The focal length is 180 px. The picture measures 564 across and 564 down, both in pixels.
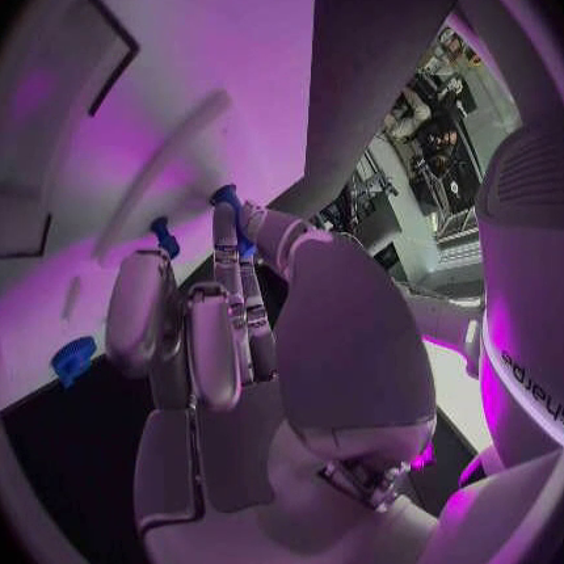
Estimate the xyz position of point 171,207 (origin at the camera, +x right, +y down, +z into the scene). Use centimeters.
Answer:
(-6.8, -3.6, 9.2)

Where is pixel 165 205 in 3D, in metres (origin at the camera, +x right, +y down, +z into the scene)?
(-0.068, -0.035, 0.086)

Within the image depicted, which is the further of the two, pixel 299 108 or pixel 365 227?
pixel 365 227

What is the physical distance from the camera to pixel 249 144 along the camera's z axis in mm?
101

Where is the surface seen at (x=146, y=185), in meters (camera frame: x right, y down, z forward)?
(-0.066, -0.037, 0.065)

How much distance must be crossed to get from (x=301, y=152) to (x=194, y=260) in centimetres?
15.6

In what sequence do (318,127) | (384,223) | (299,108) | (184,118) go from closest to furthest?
(184,118) → (299,108) → (318,127) → (384,223)

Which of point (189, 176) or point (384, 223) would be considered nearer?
point (189, 176)

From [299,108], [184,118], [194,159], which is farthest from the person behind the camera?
[299,108]

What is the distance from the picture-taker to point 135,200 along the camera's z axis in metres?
0.07

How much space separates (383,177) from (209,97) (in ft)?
4.98

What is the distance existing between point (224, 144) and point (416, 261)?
3434 mm

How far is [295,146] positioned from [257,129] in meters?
0.06

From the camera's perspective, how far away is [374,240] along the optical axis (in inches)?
54.36

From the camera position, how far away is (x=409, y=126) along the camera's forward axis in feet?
4.49

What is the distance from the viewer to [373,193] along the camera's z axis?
1364mm

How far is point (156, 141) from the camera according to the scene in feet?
0.18

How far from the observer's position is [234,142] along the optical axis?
0.295ft

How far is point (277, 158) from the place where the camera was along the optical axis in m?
0.14

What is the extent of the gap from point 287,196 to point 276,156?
112 millimetres

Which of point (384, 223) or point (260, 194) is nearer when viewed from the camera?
point (260, 194)

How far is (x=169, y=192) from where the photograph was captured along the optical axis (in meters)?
0.08

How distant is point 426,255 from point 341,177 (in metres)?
3.24
